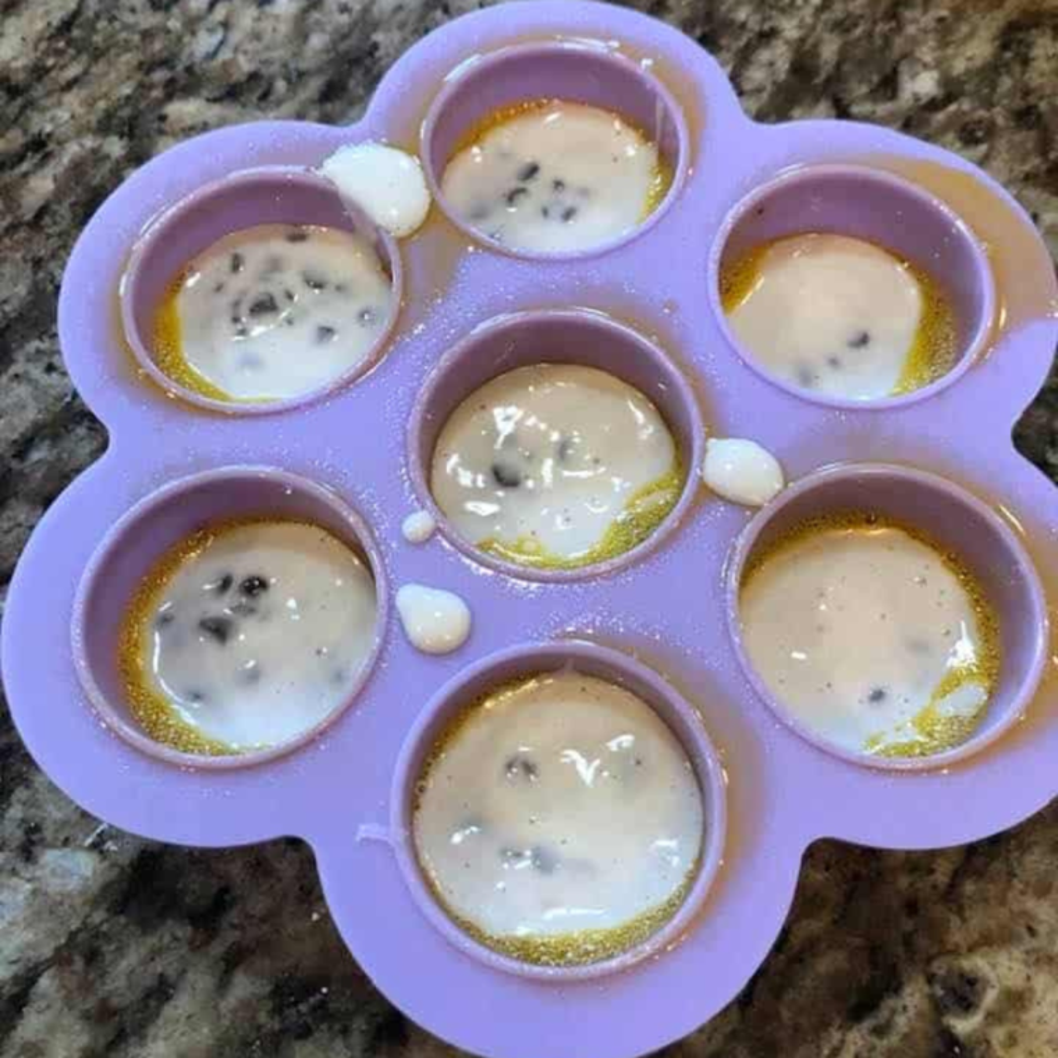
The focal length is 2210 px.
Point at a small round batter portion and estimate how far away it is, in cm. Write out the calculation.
Pixel: (560, 820)
Edge pixels: (540, 675), (579, 962)
Size in pixels = √((579 − 540)² + (962 − 675)²) = 290 px
Real size ≈ 4.7 cm
Depth = focal length × real size / size in pixels = 2210 × 4.7 / 290 = 35.8 cm
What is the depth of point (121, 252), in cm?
38.9
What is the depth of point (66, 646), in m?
0.36
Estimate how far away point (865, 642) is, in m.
0.37
